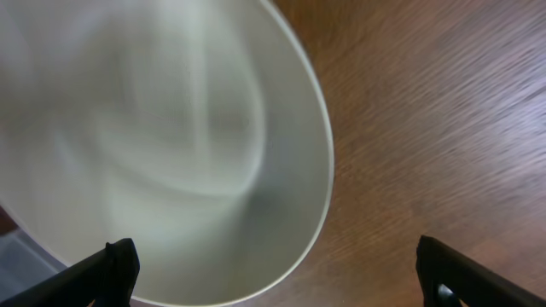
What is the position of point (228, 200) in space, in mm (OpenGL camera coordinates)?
(-30, -34, -197)

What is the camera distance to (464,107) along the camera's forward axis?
14.4 cm

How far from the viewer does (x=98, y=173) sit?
0.205 m

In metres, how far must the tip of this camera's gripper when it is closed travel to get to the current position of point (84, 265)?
0.055

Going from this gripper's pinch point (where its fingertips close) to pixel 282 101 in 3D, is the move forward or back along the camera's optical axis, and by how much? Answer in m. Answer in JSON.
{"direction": "forward", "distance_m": 0.067}

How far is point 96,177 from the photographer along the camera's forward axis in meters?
0.204

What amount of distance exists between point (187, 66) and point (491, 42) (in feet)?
0.522

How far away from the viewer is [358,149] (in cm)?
16.4

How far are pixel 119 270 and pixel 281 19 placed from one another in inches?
5.25

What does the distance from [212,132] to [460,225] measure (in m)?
0.165

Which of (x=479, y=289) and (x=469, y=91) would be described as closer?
(x=479, y=289)

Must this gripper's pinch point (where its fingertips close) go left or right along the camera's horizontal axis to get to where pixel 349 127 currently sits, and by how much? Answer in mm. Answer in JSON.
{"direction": "right", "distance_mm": 46}

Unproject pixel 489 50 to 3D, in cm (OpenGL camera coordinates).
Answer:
(10.6, 4.9, -13.2)

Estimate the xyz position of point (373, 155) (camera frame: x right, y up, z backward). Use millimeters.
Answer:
(61, -2, -164)

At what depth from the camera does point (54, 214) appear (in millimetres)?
184

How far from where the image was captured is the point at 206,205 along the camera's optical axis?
0.663 feet

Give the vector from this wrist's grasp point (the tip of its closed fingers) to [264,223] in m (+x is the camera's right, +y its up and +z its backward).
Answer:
(-0.004, -0.013, -0.091)

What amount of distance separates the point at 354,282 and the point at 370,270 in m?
0.016

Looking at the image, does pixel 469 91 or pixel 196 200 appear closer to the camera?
pixel 469 91

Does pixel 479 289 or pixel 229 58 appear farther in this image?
pixel 229 58

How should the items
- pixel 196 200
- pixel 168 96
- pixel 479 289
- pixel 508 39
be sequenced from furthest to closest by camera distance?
pixel 196 200
pixel 168 96
pixel 508 39
pixel 479 289

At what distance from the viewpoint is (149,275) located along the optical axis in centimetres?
18.9

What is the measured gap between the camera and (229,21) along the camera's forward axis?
5.93 inches

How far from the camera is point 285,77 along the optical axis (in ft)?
0.513

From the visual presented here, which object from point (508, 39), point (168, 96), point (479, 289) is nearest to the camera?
point (479, 289)

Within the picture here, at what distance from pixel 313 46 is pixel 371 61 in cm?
3.1

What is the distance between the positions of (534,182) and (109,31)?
0.851 feet
